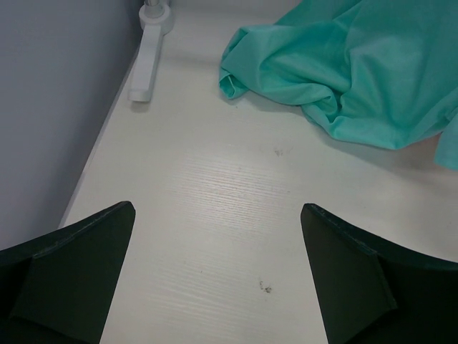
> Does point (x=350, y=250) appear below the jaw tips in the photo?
yes
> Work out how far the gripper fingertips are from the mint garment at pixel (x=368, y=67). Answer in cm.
33.3 centimeters
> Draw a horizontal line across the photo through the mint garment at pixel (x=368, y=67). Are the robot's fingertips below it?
yes
